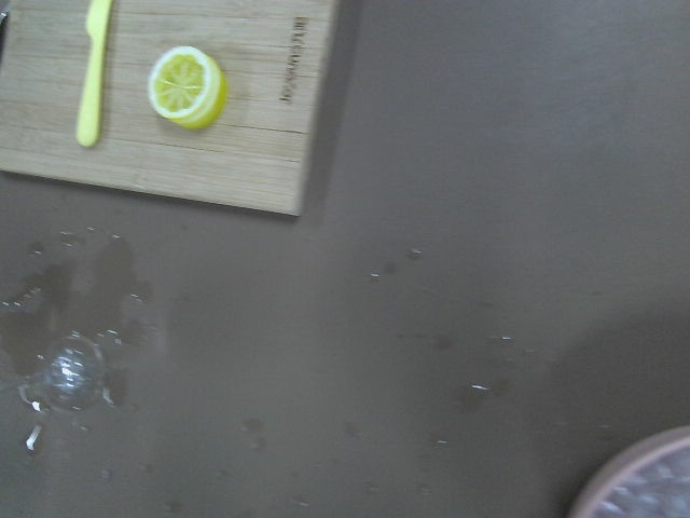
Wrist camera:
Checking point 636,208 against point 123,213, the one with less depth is point 636,208.
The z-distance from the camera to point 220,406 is 42 cm.
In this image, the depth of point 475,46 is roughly 38 cm.
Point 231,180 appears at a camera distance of 41 cm.
